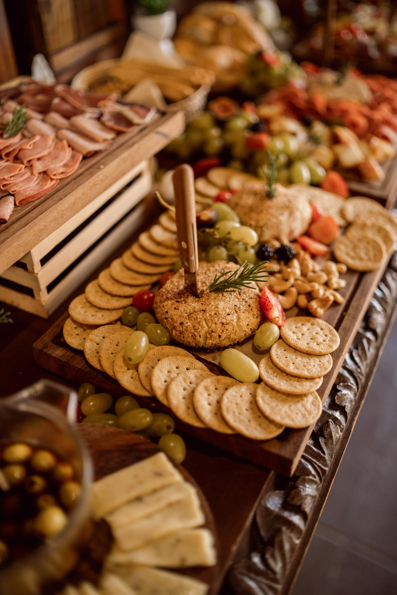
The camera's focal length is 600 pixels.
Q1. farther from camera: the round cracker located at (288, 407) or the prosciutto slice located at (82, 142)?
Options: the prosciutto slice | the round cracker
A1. the prosciutto slice

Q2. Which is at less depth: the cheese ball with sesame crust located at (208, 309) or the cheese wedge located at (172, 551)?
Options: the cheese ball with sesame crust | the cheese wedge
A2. the cheese wedge

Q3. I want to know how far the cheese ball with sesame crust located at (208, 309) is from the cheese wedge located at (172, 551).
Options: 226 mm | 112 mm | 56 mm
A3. 226 mm

